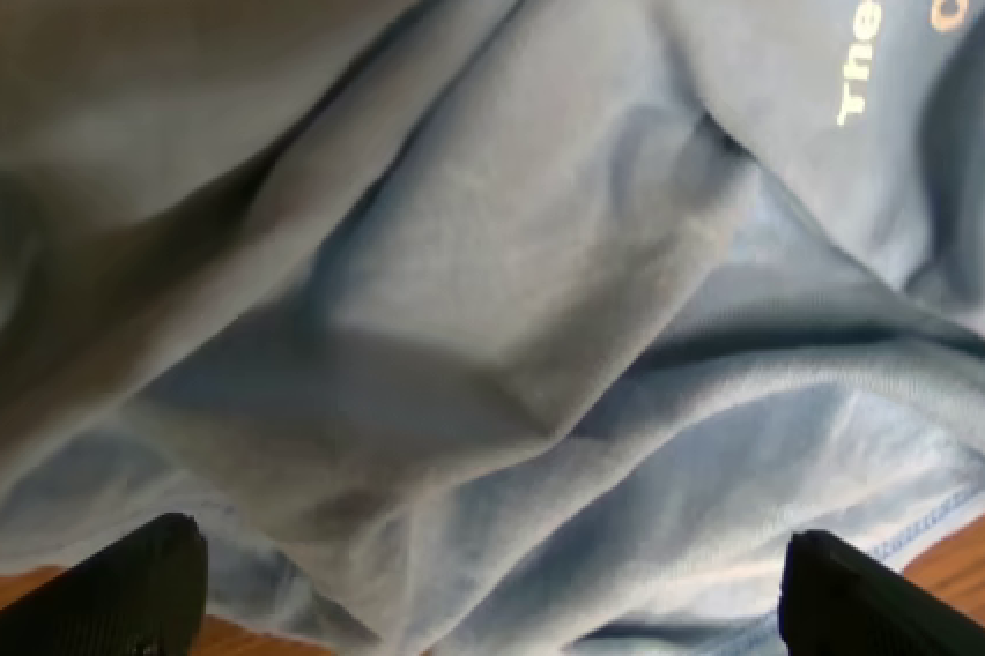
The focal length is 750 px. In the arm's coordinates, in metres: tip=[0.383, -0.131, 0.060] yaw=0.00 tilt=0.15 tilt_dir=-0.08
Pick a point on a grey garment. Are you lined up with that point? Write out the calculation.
Grey garment: at (530, 234)
Going straight down, the gripper lands at: (449, 321)
Error right in the image ≈ 0.016 m
Error up in the image ≈ 0.018 m
Image right, in the arm's axes = (cos(yaw), sin(yaw)) = (cos(0.00), sin(0.00)) = (1.000, 0.000)
Image up, in the arm's axes = (-sin(yaw), cos(yaw)) = (0.000, 1.000)
Move = error right × image right + error up × image up = 0.016 × (1.000, 0.000) + 0.018 × (0.000, 1.000) = (0.016, 0.018) m
Target = tip + move = (0.383, -0.131) + (0.016, 0.018) = (0.399, -0.113) m
Length of the move = √(0.016² + 0.018²) = 0.024 m
Lined up (within 0.02 m)? 0.024 ≥ 0.02, so no
